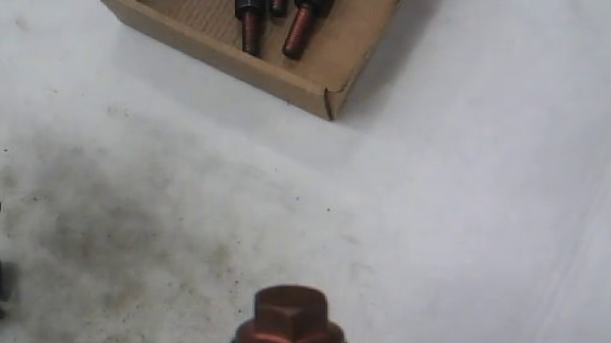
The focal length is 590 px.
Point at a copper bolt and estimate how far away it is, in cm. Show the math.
Position in the image: (301, 32)
Opposite edges: (290, 57), (309, 8)
Size in the image = √((309 - 290)² + (57 - 8)²) = 53 px
True size ≈ 3.0 cm
Distance = focal length · true size / size in the image = 590 · 3.0 / 53 = 33.4 cm
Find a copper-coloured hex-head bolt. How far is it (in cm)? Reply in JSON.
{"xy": [290, 327], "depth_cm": 10.1}
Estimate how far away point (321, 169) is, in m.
0.333
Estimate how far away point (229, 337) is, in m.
0.318
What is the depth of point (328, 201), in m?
0.328
